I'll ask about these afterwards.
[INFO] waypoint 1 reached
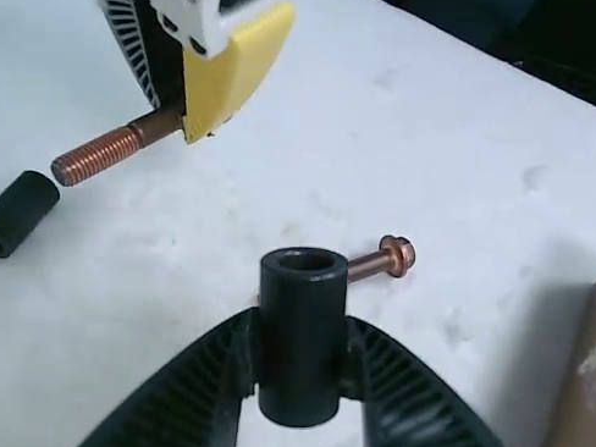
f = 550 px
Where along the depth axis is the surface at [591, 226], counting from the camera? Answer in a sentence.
The z-distance from the camera to the surface at [591, 226] is 30.4 centimeters.

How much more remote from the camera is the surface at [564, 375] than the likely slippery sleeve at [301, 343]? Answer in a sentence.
Measured from the camera, the surface at [564, 375] sits behind the likely slippery sleeve at [301, 343] by 10.7 centimeters.

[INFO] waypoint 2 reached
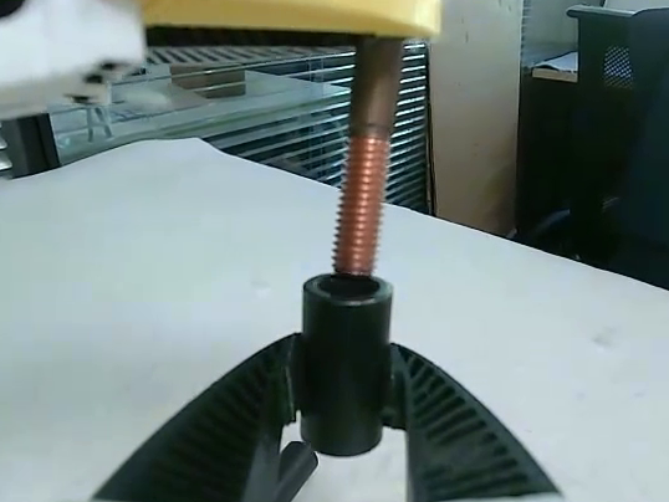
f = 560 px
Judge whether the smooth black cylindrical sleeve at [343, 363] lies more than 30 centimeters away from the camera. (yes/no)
no

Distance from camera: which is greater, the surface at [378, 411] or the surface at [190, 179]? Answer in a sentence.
Of the two, the surface at [378, 411] and the surface at [190, 179], the farther is the surface at [190, 179].

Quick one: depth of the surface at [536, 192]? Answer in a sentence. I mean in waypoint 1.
The estimated depth of the surface at [536, 192] from the camera is 31.4 centimeters.

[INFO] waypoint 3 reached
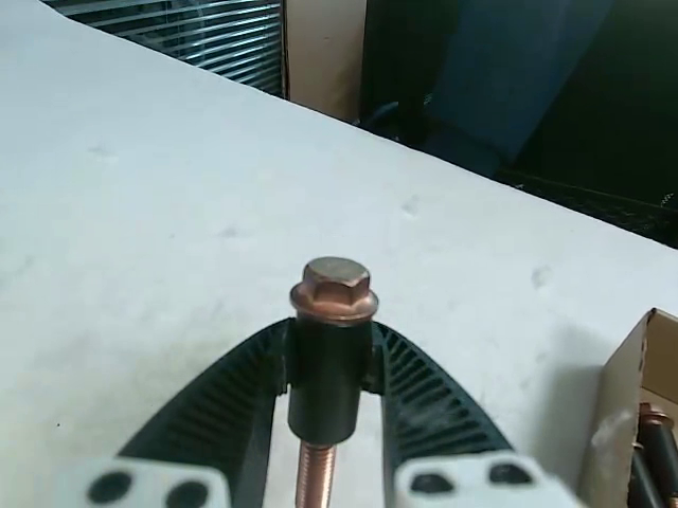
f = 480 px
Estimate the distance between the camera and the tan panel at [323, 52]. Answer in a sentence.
From the viewpoint of this photo, the tan panel at [323, 52] is 118.8 centimeters away.

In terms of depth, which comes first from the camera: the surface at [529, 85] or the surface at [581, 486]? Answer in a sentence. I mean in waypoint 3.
Looking at the surface at [529, 85] and the surface at [581, 486], what sits nearer the lens is the surface at [581, 486].

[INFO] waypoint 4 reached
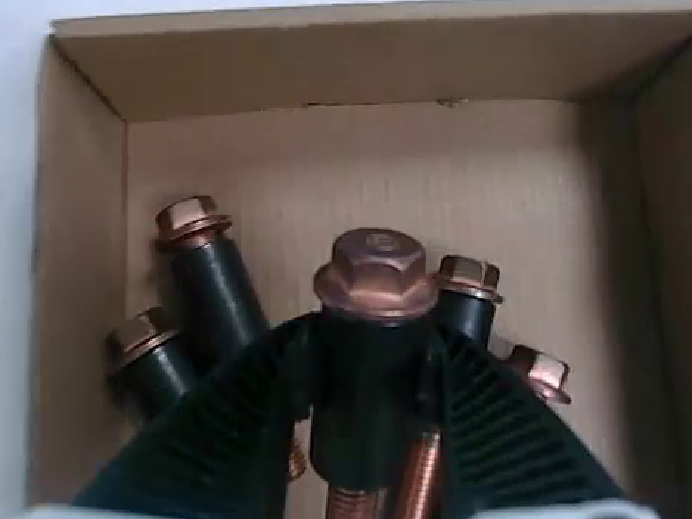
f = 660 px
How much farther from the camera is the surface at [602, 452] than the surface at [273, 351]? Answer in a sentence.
In this image, the surface at [602, 452] is behind the surface at [273, 351] by roughly 6.2 centimeters.

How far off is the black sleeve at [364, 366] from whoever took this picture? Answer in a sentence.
Relative to the camera, the black sleeve at [364, 366] sits at a depth of 12.1 centimeters.

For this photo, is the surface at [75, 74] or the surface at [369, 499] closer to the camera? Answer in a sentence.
Comparing the surface at [75, 74] with the surface at [369, 499], the nearer to the camera is the surface at [369, 499].

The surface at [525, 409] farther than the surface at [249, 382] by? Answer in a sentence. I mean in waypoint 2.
Relative to the surface at [249, 382], the surface at [525, 409] is further back by 18.3 centimeters.

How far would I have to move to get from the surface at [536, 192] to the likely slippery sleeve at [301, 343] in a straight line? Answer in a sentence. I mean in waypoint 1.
The distance of the surface at [536, 192] from the likely slippery sleeve at [301, 343] is about 23.6 centimeters.

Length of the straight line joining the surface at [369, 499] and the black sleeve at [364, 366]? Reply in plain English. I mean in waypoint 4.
Straight-line distance, the surface at [369, 499] to the black sleeve at [364, 366]: 3.6 centimeters.

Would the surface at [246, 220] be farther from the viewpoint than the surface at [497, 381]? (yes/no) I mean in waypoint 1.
yes

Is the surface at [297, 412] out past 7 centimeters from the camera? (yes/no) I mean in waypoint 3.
yes

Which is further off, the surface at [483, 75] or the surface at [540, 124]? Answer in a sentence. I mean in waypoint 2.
Of the surface at [483, 75] and the surface at [540, 124], the more distant from the viewpoint is the surface at [540, 124].

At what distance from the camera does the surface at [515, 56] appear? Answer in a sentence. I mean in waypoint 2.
The scene depth at the surface at [515, 56] is 123.2 centimeters.

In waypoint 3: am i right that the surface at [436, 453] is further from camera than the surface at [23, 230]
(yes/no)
no

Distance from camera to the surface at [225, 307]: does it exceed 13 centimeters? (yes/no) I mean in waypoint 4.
yes

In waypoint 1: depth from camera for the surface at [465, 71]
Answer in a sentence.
The estimated depth of the surface at [465, 71] from the camera is 38.8 centimeters.

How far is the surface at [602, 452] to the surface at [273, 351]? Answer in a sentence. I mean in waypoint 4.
distance from the surface at [602, 452] to the surface at [273, 351] is roughly 11.0 centimeters

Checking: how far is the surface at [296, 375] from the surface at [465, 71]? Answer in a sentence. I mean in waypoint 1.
In the real scene, the surface at [296, 375] and the surface at [465, 71] are separated by 31.8 centimeters, point to point.

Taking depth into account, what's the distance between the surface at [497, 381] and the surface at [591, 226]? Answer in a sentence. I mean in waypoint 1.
The actual distance between the surface at [497, 381] and the surface at [591, 226] is close to 13.1 centimeters.

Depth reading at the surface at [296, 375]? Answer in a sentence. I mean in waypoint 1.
The range from the camera to the surface at [296, 375] is 12.9 centimeters.

